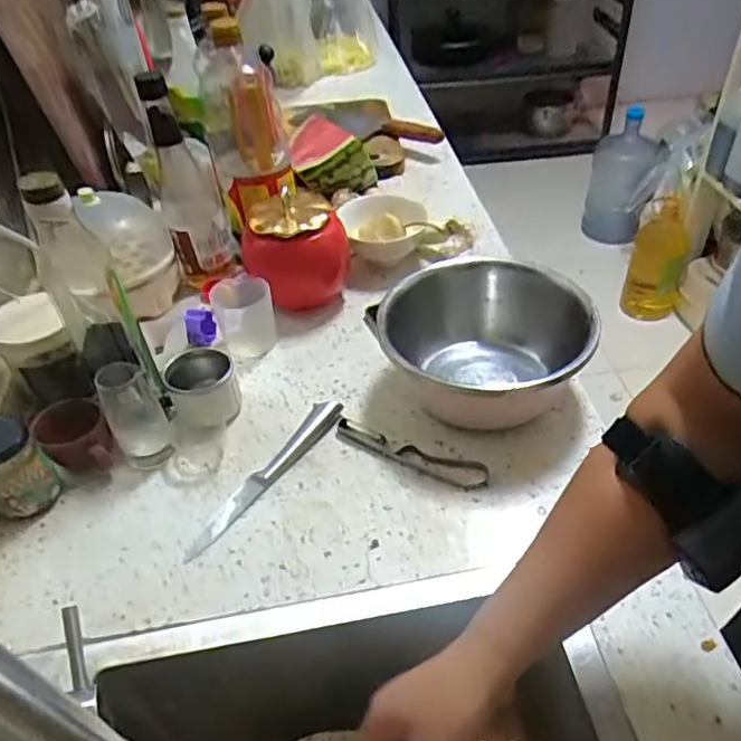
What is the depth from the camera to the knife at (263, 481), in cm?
61.8
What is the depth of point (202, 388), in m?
0.64
